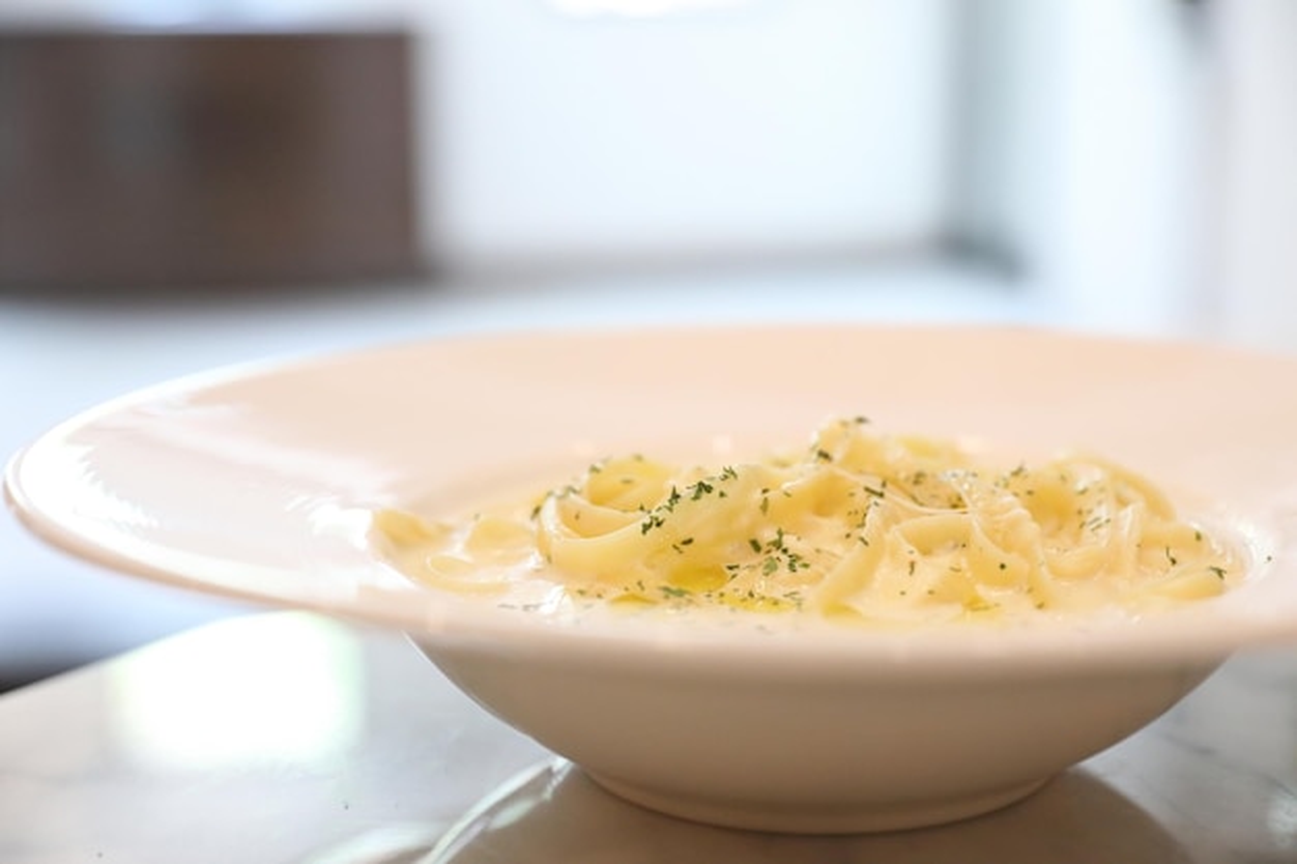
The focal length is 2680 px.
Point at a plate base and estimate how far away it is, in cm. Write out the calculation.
Position in the image: (819, 817)
Edges: (587, 771), (1039, 788)
Size in pixels = √((1039 − 587)² + (788 − 771)²) = 452 px
Actual size ≈ 8.0 cm
Depth = focal length × actual size / size in pixels = 2680 × 8.0 / 452 = 47.4 cm
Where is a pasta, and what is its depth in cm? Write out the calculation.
Position in the image: (836, 537)
Edges: (376, 531), (1233, 556)
Size in pixels = √((1233 − 376)² + (556 − 531)²) = 857 px
Actual size ≈ 17.0 cm
Depth = focal length × actual size / size in pixels = 2680 × 17.0 / 857 = 53.2 cm
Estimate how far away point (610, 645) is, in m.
0.401
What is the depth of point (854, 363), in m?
0.667
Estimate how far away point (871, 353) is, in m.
0.668
